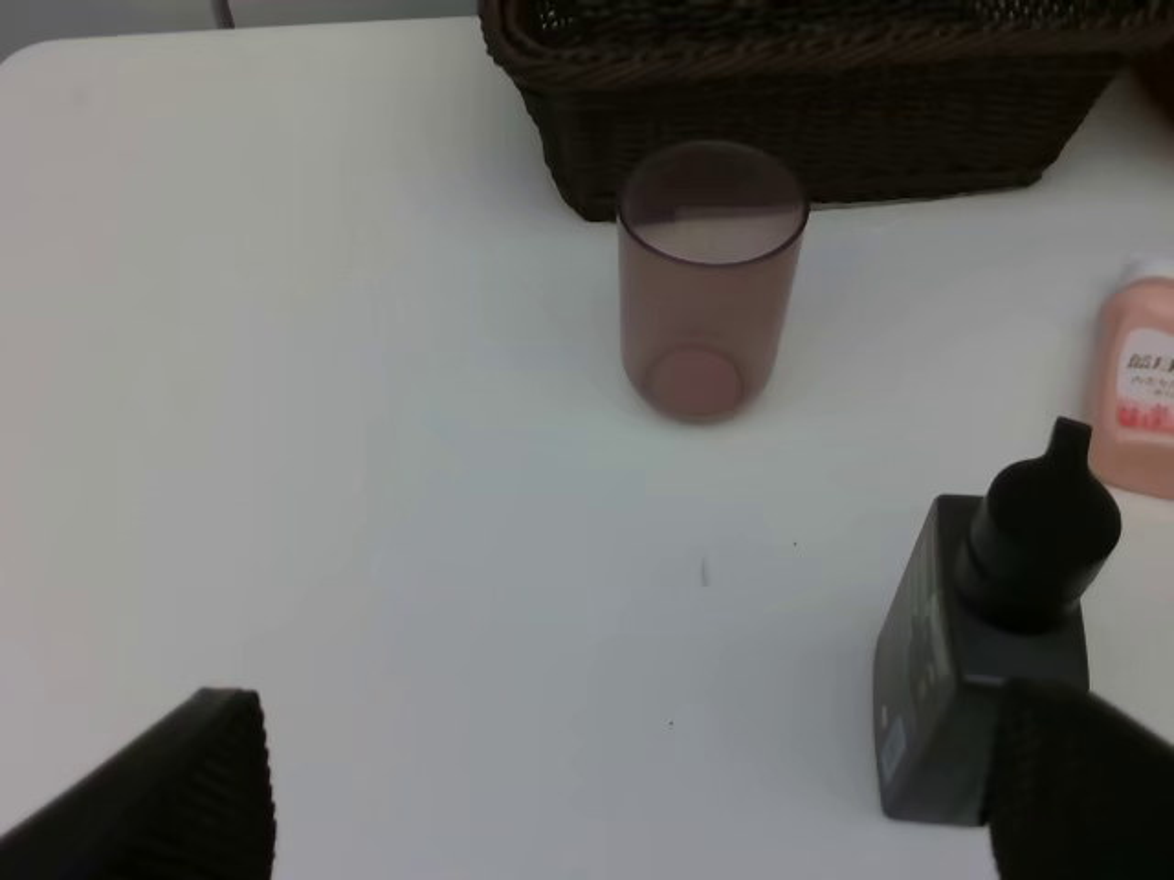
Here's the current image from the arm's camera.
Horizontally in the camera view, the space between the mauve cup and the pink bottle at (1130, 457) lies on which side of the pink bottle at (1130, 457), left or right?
Left.
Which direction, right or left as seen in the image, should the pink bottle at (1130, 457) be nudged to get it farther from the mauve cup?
Right.
